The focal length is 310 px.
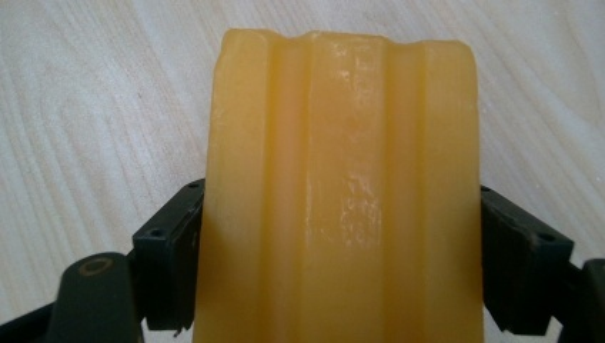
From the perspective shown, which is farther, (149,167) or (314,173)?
(149,167)

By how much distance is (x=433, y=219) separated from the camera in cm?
7.1

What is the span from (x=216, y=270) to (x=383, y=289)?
0.038m

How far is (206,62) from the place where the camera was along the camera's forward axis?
4.47 inches

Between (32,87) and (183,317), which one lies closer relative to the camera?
(183,317)

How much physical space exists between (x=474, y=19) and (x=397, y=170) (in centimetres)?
8.5

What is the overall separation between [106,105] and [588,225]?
0.580 ft

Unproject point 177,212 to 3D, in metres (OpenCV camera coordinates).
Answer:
(-0.029, 0.010, 0.073)

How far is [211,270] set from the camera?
0.234 ft

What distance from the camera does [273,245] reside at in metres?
0.071

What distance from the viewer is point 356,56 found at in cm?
7.4

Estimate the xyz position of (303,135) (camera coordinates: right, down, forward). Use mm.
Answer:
(0, -8, 72)

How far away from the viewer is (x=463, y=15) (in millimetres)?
117

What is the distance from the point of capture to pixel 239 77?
0.246ft

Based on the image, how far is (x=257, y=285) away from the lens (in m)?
0.070

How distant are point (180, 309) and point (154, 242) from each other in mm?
18

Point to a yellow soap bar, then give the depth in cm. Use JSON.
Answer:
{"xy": [343, 187], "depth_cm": 7.0}
